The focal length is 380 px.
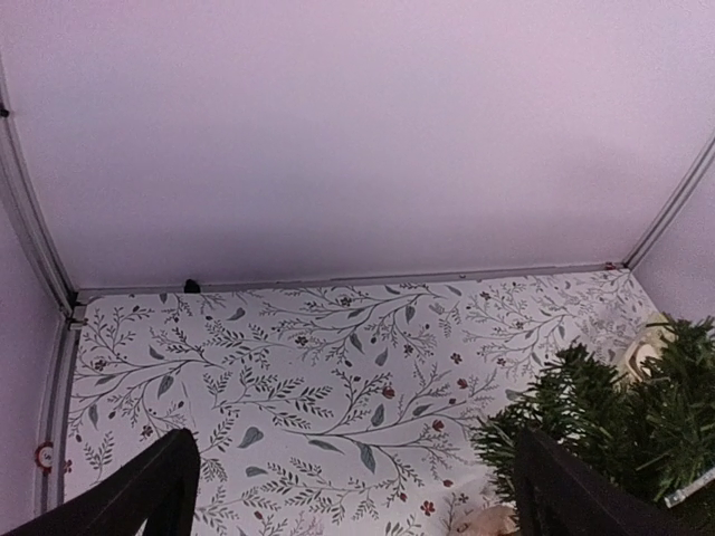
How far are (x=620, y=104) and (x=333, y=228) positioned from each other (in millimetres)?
479

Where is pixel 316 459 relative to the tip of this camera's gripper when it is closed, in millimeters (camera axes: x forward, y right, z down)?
(280, -41, 161)

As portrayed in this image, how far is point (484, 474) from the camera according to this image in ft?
1.281

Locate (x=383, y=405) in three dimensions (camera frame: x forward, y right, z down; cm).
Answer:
(43.6, 3.6, 17.2)

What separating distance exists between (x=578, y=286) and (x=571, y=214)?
0.522ft

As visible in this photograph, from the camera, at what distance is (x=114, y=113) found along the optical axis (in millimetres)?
312

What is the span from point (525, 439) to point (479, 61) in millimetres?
402

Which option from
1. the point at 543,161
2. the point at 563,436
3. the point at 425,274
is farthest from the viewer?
the point at 425,274

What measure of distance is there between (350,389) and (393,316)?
134 millimetres

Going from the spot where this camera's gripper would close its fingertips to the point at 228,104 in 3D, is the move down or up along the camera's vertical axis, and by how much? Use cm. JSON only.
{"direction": "up", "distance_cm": 21.1}

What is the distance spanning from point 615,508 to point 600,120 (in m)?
0.587

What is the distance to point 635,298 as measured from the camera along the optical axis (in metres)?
0.699

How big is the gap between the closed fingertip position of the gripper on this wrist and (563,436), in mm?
156

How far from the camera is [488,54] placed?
1.192ft

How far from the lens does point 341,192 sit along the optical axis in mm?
466

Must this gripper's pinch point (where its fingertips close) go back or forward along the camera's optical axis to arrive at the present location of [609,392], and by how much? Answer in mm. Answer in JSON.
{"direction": "forward", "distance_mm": 88}

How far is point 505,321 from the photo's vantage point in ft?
1.879

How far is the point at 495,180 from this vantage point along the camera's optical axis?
509mm

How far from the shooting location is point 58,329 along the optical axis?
1.378 feet

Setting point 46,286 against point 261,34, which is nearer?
point 261,34

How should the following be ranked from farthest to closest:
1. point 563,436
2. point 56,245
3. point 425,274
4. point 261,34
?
point 425,274
point 56,245
point 261,34
point 563,436

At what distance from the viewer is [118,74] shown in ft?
0.935

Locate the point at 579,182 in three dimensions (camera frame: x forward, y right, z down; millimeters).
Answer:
(556, 379, -135)

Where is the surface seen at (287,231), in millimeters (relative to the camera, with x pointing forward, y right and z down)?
(491, -86, -41)

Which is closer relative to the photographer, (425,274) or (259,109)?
(259,109)

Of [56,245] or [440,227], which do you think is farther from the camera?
[440,227]

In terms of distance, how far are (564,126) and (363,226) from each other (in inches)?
12.79
